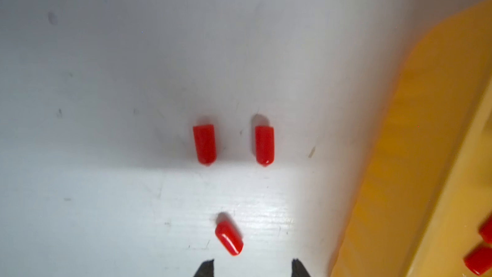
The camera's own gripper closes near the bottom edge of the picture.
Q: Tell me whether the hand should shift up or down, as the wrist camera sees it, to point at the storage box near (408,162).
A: That's a move up.
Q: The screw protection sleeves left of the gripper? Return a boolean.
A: True
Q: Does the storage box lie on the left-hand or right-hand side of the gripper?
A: The answer is right.
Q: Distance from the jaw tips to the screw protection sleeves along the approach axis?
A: Something like 4.0cm.
